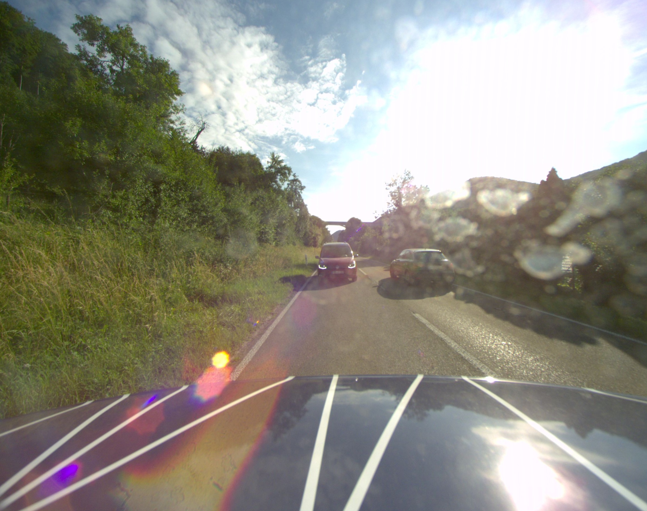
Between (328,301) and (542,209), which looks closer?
(328,301)

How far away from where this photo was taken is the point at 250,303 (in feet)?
22.4

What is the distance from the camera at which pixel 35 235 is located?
5.77 meters

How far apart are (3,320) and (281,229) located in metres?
23.6

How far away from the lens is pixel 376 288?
9.64 m

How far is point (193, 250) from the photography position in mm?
8493

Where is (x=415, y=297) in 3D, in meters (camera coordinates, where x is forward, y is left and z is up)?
(7.88, -2.97, -1.34)

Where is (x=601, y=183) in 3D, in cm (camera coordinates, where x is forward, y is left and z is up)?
(728, -864, 223)

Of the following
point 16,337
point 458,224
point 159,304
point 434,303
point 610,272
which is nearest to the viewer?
point 16,337

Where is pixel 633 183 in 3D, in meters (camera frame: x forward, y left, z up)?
(6.26, -8.36, 1.94)

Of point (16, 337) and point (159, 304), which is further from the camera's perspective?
point (159, 304)

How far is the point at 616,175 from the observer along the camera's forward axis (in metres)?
7.00

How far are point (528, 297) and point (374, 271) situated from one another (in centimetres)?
880

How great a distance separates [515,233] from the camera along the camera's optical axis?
1074cm

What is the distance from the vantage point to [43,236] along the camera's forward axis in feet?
19.1

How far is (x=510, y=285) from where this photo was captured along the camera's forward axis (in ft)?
34.4

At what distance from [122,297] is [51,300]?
835mm

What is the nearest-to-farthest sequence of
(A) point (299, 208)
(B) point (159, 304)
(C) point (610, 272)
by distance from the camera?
(B) point (159, 304) → (C) point (610, 272) → (A) point (299, 208)

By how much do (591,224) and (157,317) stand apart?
37.5 ft

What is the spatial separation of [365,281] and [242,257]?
18.8 feet

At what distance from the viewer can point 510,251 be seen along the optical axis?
37.9 feet

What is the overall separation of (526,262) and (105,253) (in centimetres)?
1493
